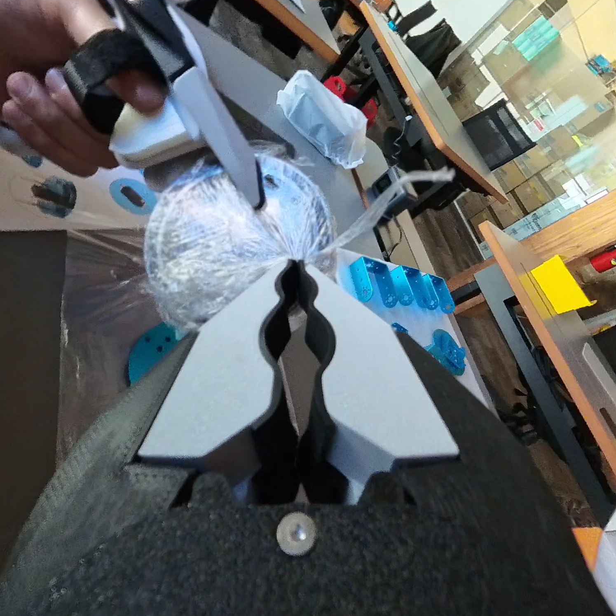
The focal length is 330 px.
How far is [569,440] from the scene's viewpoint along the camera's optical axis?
1021 millimetres

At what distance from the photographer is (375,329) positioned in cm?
9.8

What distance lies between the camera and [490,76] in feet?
13.93

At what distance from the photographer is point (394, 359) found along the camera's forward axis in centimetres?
8.7

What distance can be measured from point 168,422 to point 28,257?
227mm

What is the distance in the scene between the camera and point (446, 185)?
68.72 inches

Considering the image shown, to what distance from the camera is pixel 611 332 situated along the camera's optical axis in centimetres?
169.6

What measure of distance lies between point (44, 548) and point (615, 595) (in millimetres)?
595

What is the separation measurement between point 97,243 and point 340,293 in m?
0.23

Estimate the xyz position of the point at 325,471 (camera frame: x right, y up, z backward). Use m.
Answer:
(0.013, -0.138, -0.281)

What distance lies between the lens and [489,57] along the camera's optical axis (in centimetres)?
426.9

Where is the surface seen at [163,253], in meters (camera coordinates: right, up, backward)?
(-0.071, 0.027, -0.160)

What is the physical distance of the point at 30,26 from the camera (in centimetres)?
15.4

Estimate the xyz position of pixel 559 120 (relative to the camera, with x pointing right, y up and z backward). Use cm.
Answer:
(274.1, 205.8, -367.1)

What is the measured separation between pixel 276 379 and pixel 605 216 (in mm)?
2702

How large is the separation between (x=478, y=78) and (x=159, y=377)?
570.1cm

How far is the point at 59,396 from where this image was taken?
7.81 inches
